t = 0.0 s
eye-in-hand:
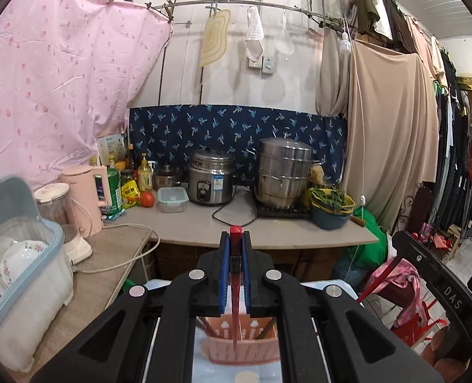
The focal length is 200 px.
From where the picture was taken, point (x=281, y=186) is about 88.0 cm away.
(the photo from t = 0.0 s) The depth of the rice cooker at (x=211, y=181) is 93.8 cm.
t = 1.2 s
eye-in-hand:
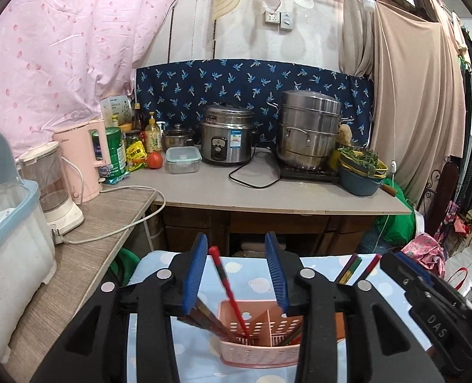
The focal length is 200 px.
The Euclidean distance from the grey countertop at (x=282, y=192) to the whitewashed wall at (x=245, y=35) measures 96.2 cm.
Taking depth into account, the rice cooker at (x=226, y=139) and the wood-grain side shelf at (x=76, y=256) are 69.2 cm apart.
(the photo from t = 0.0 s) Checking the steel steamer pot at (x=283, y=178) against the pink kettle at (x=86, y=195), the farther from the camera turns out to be the steel steamer pot.
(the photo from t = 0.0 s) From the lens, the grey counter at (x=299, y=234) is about 81.3 cm away.
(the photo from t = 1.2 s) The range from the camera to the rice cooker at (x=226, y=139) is 80.0 cm.
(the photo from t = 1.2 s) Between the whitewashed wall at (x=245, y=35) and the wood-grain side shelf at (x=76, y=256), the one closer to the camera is the wood-grain side shelf.
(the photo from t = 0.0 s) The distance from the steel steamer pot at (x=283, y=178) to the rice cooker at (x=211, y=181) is 34.1 cm.
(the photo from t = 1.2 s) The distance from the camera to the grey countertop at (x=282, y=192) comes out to 69.1 cm.
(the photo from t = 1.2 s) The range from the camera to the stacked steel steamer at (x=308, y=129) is 69.5 cm.
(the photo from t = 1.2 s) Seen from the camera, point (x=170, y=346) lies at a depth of 4.4 cm.
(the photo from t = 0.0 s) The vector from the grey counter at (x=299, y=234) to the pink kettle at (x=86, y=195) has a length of 86.1 cm.
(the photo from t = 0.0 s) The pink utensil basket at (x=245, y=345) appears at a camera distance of 25.8 cm.
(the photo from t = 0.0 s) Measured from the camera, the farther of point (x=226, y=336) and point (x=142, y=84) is point (x=142, y=84).
